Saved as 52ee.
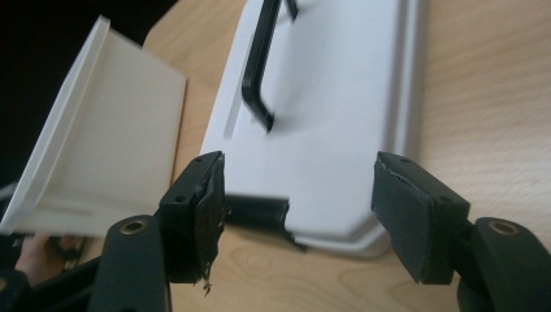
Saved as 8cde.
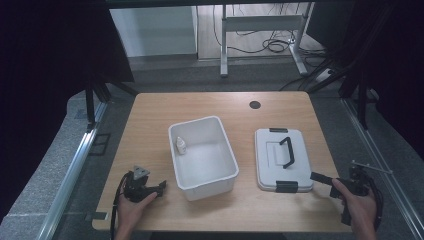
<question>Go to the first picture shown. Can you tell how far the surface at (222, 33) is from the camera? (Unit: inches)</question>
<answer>15.4</answer>
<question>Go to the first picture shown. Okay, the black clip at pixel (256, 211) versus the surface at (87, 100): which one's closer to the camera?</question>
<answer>black clip at pixel (256, 211)</answer>
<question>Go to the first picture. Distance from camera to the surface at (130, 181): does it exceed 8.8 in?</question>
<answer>Yes.</answer>
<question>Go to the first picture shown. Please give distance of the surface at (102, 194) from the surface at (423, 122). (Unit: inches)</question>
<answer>11.2</answer>
